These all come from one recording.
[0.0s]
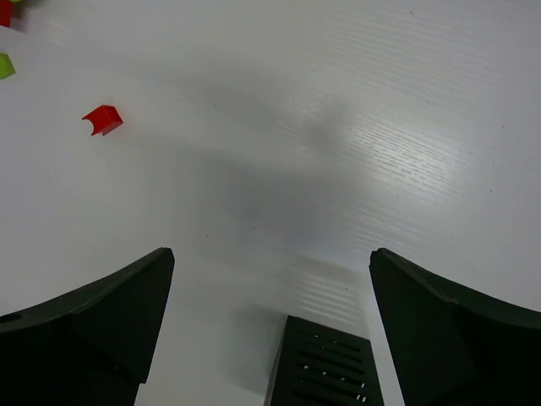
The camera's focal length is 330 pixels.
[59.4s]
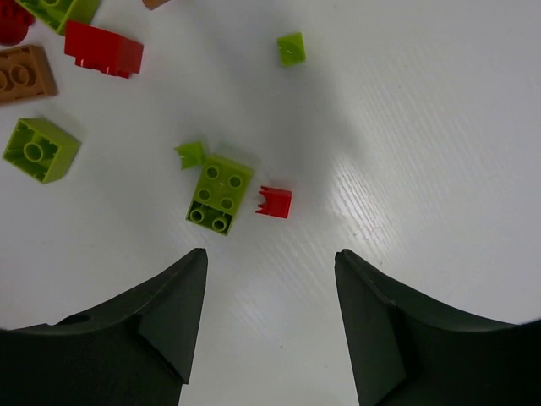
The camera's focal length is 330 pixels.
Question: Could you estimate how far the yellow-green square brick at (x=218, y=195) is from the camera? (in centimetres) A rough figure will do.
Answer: The camera is 22 centimeters from the yellow-green square brick at (x=218, y=195).

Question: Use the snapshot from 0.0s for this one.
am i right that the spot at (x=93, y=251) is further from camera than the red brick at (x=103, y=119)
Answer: yes

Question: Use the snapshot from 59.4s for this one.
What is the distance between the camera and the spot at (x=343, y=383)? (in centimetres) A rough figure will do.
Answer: 28 centimeters from the camera.

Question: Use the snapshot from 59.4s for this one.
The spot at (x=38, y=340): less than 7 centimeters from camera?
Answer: yes

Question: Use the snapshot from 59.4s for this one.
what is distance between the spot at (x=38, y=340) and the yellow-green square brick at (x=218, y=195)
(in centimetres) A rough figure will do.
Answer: About 18 centimeters apart.

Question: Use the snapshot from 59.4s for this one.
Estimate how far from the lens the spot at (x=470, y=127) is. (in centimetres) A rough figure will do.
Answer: Looks like 22 centimeters.

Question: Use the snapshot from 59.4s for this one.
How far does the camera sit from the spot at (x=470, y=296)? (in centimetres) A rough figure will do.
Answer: I'd estimate 25 centimeters.

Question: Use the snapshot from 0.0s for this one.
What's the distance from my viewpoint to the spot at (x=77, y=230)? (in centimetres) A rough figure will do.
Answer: Close to 30 centimeters.

